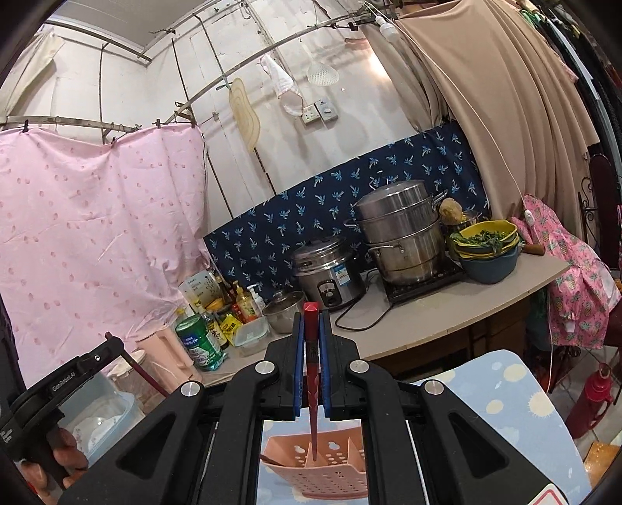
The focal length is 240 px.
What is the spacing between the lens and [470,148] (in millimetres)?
837

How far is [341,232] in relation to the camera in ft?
3.660

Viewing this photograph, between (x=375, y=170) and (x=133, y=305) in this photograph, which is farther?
(x=375, y=170)

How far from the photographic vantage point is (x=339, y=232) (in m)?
1.115

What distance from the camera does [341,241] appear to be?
922 mm

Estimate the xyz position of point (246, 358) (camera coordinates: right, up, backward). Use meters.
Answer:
(-0.250, -0.369, -0.834)

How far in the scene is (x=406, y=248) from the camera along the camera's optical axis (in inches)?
28.13

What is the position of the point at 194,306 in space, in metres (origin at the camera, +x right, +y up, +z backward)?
(-0.587, -0.226, -1.079)

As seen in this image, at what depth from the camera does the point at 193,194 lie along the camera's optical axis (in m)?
1.146

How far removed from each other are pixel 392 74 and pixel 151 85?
1632 millimetres

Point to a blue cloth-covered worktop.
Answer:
(502, 392)

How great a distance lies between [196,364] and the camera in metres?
0.811

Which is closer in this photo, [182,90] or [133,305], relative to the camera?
[133,305]

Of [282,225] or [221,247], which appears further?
[221,247]

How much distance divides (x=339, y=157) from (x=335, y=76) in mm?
420

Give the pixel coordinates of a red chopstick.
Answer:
(312,373)

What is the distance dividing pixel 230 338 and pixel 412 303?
774 millimetres

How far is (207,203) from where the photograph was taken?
1.298m

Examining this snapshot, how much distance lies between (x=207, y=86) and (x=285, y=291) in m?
1.121

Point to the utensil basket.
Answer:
(323, 468)
